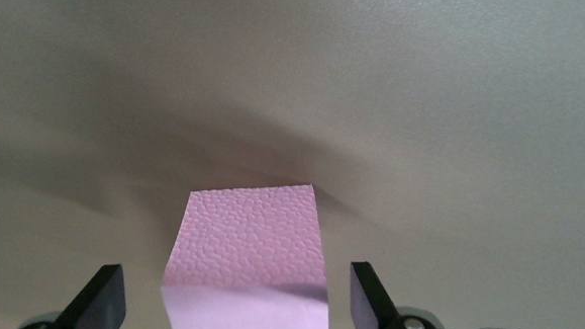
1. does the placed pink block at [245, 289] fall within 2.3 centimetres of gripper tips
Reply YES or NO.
NO.
